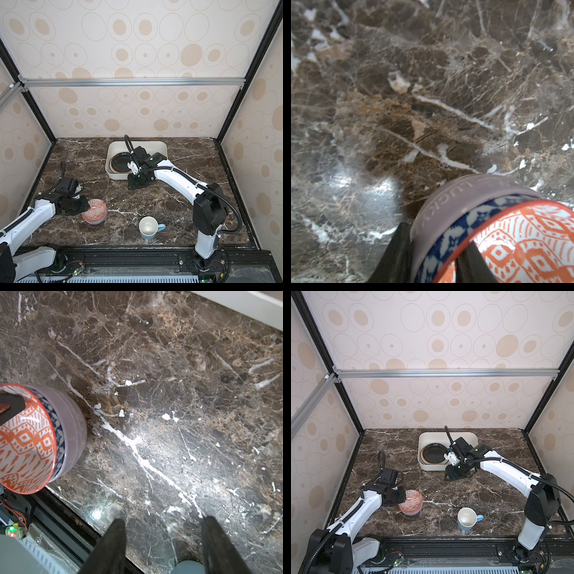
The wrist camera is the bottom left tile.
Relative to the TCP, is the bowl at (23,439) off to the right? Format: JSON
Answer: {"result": false}
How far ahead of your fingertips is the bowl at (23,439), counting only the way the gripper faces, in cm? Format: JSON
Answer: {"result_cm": 16.6}
